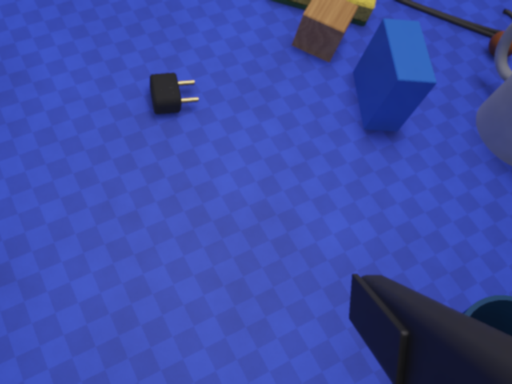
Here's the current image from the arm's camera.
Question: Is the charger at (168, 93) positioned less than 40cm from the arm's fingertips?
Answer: yes

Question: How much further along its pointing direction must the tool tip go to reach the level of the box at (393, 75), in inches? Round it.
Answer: 11in

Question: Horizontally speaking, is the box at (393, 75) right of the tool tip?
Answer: yes

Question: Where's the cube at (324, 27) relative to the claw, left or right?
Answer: right

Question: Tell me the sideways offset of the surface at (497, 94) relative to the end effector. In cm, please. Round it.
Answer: right: 29cm

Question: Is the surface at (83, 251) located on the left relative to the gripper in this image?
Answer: yes

